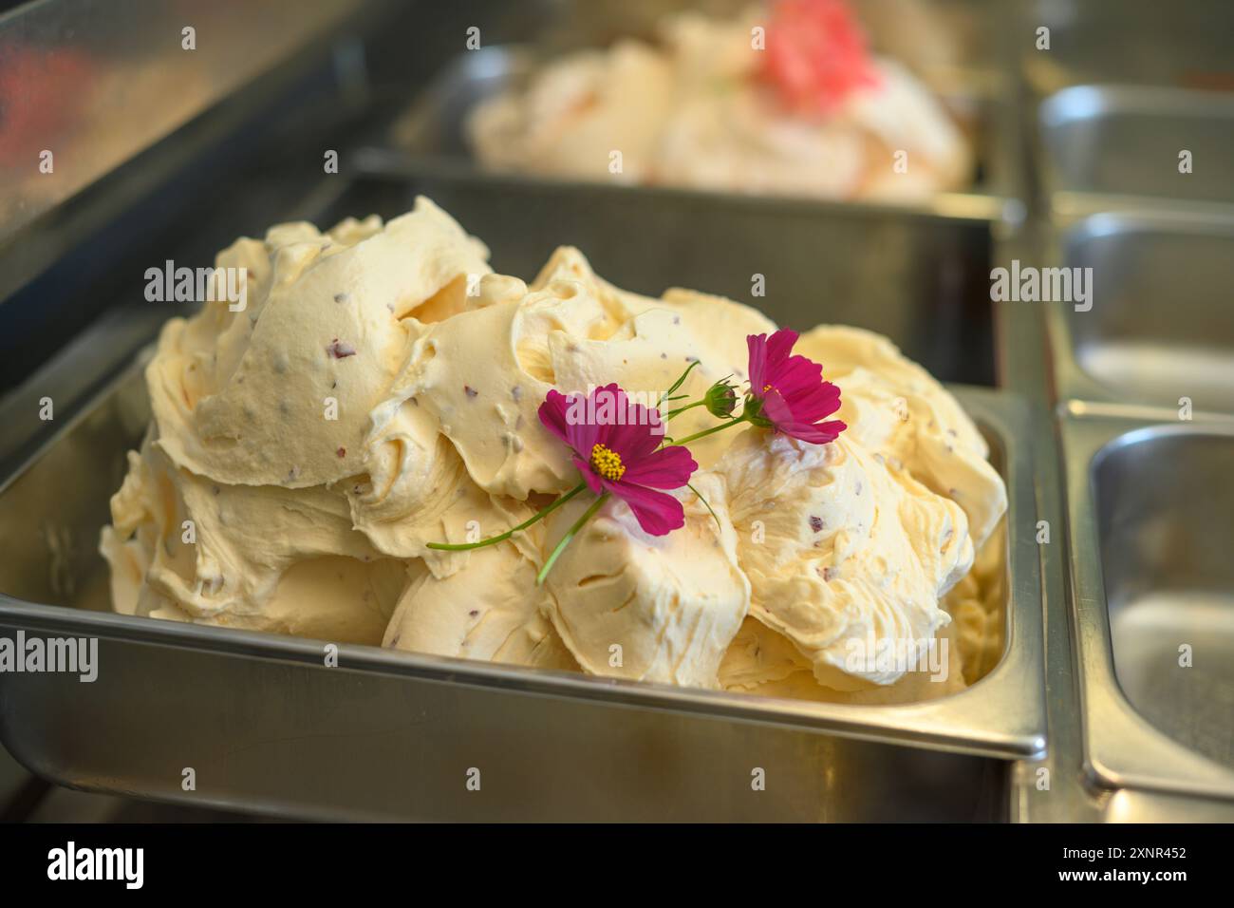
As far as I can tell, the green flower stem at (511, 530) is 21.7 in from the camera.
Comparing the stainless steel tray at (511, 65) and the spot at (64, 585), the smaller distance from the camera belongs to the spot at (64, 585).
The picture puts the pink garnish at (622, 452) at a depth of 21.0 in.
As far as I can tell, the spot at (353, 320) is 22.1 in from the camera.
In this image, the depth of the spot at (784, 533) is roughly 21.9 in.
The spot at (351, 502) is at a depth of 22.0 in.
